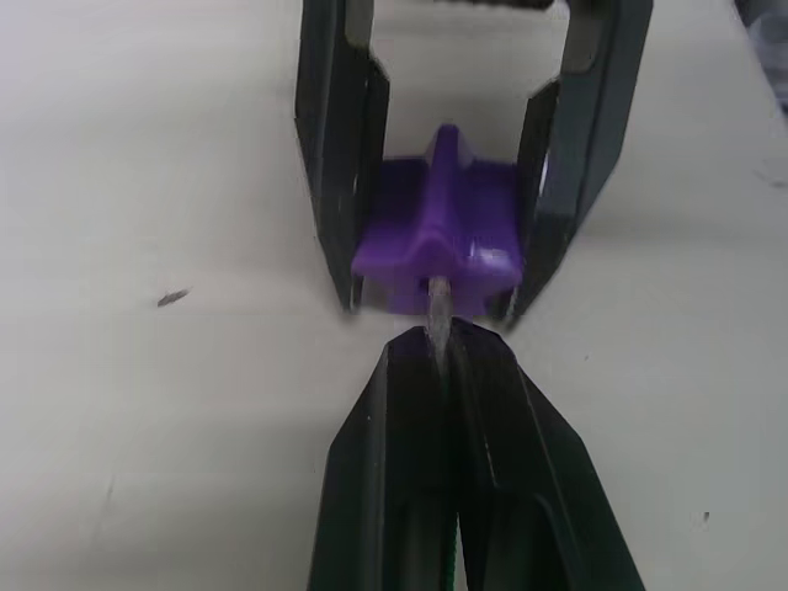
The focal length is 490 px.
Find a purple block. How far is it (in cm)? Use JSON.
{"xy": [443, 227], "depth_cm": 8.7}
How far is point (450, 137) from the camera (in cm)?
10.9
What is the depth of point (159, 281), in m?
0.112
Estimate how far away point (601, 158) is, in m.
0.085
